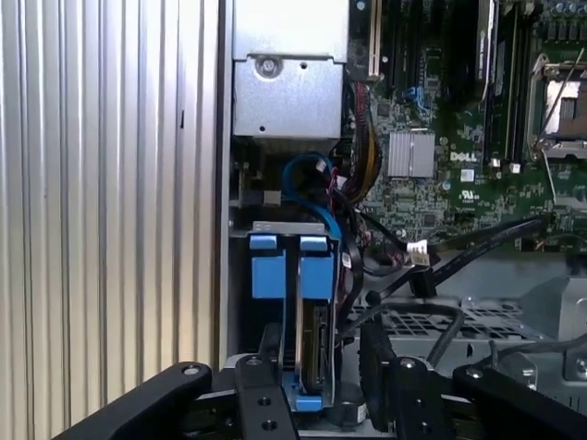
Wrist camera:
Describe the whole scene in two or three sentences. A black robotic gripper is positioned over the inside of an open desktop computer, around a part with blue plastic pieces. A green circuit board is at the upper right, with a silver metal box and bundles of cables beside it. A ridged, light-coloured surface fills the left side of the view.
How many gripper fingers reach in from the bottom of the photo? There are two gripper fingers.
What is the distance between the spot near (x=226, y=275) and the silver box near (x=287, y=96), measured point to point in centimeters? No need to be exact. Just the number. 11
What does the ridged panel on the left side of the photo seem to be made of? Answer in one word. Metal
